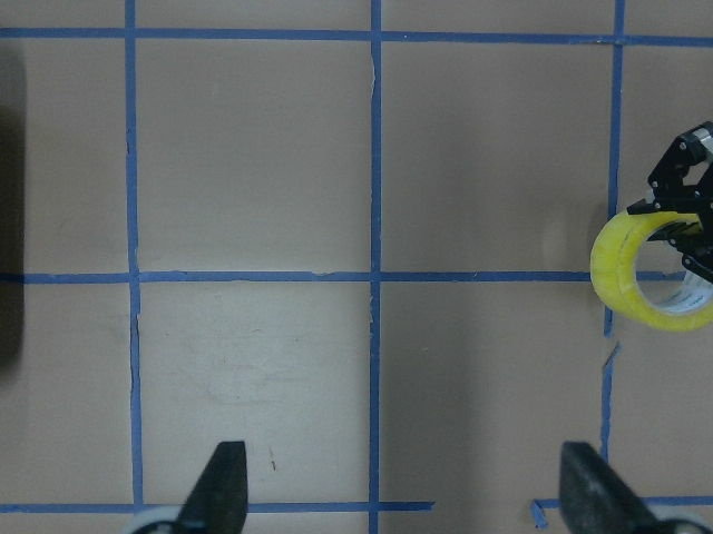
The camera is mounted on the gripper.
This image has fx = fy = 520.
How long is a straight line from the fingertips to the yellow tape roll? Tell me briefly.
Estimated at 393mm.
